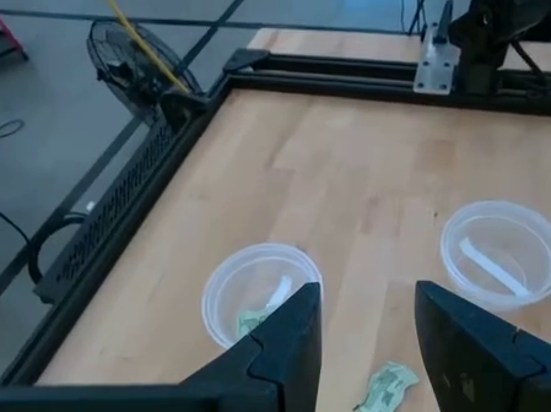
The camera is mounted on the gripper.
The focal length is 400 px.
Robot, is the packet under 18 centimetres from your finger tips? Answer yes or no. No
